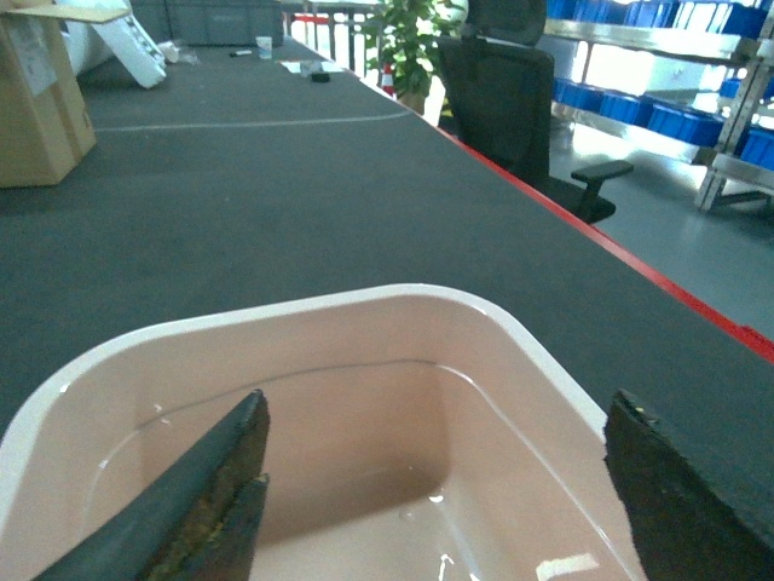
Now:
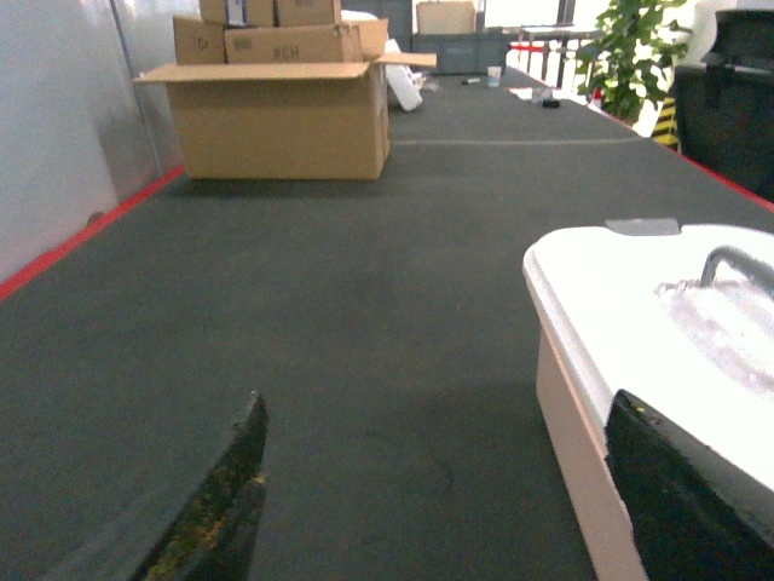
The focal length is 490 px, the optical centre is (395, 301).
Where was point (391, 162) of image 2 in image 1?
[92, 158]
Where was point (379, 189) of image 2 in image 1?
[54, 199]
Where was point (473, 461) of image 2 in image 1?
out of view
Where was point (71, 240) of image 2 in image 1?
out of view
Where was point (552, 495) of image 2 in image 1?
out of view
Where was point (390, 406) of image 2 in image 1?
out of view
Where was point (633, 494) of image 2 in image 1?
on the gripper
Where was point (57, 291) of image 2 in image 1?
out of view
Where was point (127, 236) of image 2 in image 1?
out of view
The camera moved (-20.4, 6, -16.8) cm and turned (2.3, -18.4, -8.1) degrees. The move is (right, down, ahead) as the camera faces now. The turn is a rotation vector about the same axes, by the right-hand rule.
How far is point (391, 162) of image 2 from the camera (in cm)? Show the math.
Same point in image 1: (92, 158)
Lens distortion: small
Without the rotation = (92, 158) rotated by (-2.3, 18.4, 8.1) degrees = (298, 169)
Parallax in x = 298 - 391 = -93 px
Pixels from centre = 298 - 395 = -97 px
Depth = (focal length * move right - pixels from centre * move ahead) / parallax = (490 * (-20.4) - (-97) * (-16.8)) / (-93) = (-9996 - 1629.6) / (-93) = -11625.6 / (-93) = 125.0 cm
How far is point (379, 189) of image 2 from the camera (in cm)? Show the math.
Same point in image 1: (54, 199)
Lens distortion: small
Without the rotation = (54, 199) rotated by (-2.3, 18.4, 8.1) degrees = (265, 202)
Parallax in x = 265 - 379 = -114 px
Pixels from centre = 265 - 395 = -130 px
Depth = (focal length * move right - pixels from centre * move ahead) / parallax = (490 * (-20.4) - (-130) * (-16.8)) / (-114) = (-9996 - 2184) / (-114) = -12180 / (-114) = 106.8 cm
